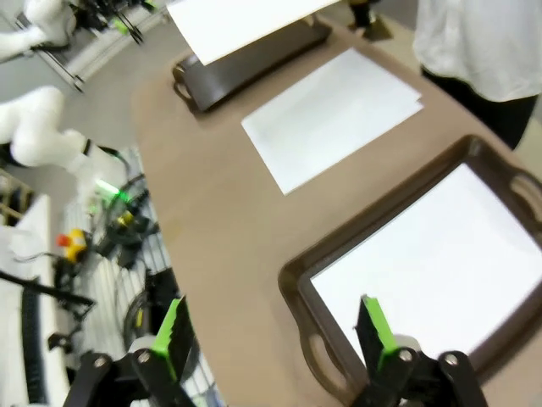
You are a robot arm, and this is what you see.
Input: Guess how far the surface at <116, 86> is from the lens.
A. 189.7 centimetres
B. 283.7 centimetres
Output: B. 283.7 centimetres
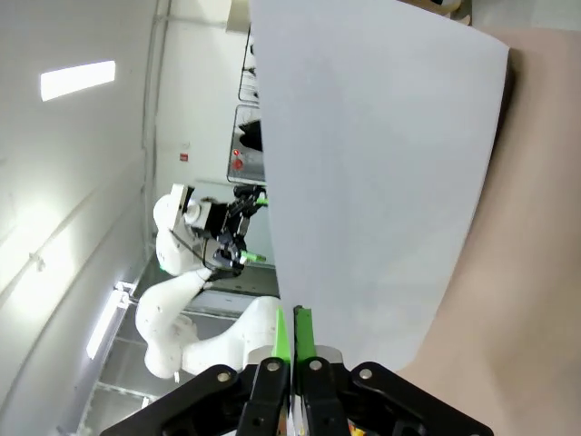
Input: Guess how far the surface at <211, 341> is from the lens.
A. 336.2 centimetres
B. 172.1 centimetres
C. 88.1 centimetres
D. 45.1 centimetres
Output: C. 88.1 centimetres
